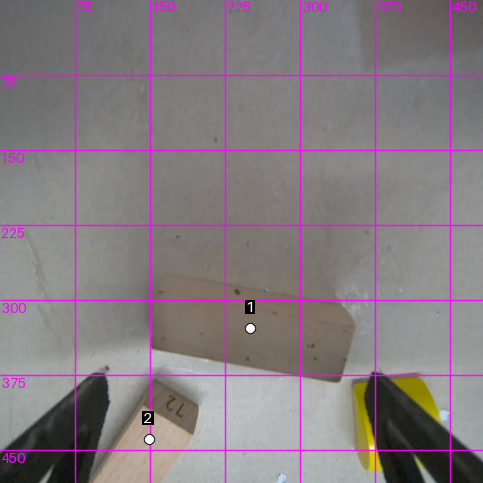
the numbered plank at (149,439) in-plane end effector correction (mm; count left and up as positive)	(37, -36)
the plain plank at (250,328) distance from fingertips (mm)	21
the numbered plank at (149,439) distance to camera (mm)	115
